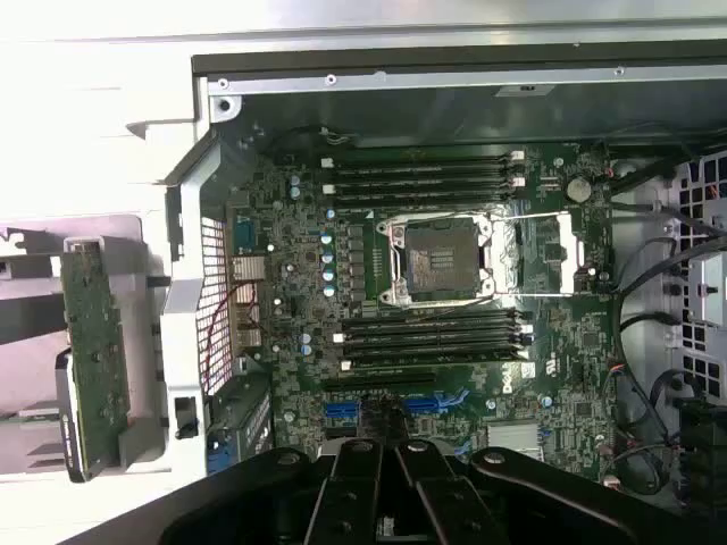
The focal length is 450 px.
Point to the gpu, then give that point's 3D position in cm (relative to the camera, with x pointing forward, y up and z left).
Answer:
(91, 363), at (30.9, -6.0, 18.9)

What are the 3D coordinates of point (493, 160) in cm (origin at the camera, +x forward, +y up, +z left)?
(35.3, 9.3, -10.4)

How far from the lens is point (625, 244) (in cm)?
37.1

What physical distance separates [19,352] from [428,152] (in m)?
0.37

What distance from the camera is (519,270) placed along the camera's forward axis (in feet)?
1.18

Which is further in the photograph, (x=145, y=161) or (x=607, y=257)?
(x=607, y=257)

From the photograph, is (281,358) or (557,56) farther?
(281,358)

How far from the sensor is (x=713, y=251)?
30.0 cm

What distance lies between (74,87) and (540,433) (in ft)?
1.57

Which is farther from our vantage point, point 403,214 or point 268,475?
point 403,214

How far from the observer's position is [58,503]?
1.230 ft

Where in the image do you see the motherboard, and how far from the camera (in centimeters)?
[297,341], 35.8 centimeters

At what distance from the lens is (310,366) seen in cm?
36.0

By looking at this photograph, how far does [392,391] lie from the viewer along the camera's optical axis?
361mm

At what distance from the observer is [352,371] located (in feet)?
1.17

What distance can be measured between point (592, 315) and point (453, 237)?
132mm

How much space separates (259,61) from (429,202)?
0.19 m

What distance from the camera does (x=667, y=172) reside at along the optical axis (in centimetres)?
37.4

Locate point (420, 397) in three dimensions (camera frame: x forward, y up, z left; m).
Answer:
(0.361, -0.097, -0.047)
